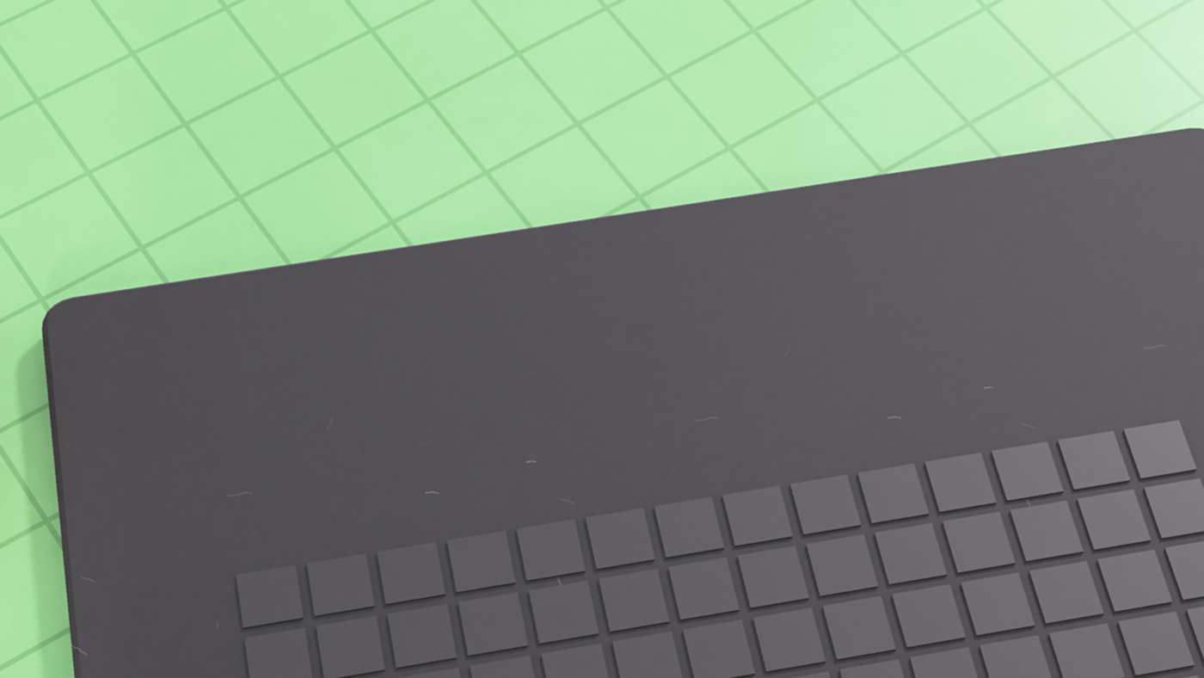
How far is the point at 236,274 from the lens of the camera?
0.767 metres

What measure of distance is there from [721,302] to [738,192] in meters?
0.050

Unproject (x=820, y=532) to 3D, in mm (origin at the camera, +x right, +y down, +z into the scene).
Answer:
(59, 52, 722)

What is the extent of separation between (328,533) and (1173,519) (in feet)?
0.752

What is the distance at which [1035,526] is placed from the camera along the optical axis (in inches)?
28.48

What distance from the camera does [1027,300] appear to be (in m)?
0.765

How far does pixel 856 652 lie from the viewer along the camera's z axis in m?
0.702

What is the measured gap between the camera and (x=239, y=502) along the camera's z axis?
72.6 cm

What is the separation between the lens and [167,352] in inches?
29.62

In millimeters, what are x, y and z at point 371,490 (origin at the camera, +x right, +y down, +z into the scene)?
(-63, 41, 729)

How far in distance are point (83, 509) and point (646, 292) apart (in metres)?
0.170

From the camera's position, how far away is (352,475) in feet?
2.399

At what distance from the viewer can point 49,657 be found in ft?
2.341

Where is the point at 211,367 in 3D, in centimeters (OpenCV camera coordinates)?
(-11.0, 0.8, 75.0)

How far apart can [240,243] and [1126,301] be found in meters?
0.259

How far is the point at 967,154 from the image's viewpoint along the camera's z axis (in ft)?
2.651

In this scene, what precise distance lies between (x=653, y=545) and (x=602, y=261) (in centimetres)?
9.4

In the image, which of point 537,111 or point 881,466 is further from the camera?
point 537,111

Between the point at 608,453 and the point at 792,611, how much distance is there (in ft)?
0.226

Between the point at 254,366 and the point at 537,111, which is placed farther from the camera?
the point at 537,111
